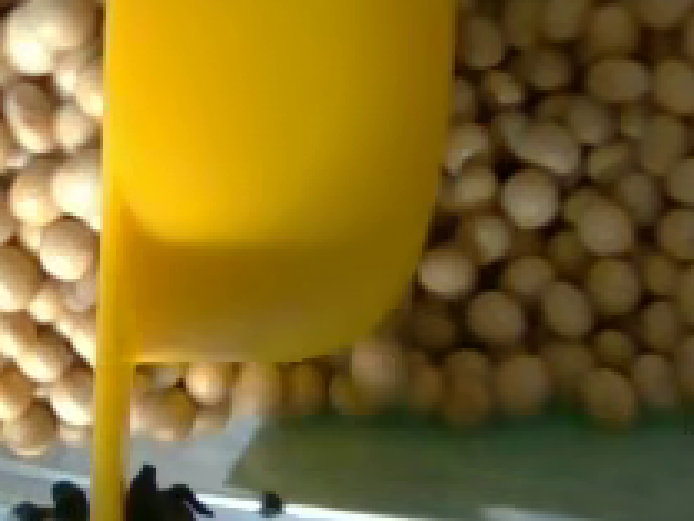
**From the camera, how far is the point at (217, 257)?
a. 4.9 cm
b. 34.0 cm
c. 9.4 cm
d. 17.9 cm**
c

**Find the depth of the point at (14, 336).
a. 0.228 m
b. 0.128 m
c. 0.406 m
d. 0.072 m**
b

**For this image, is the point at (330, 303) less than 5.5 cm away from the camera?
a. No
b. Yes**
a

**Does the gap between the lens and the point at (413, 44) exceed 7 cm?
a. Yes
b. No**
a

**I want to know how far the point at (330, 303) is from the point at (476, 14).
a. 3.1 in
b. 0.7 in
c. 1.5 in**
c

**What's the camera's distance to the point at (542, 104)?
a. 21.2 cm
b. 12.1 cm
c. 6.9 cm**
b

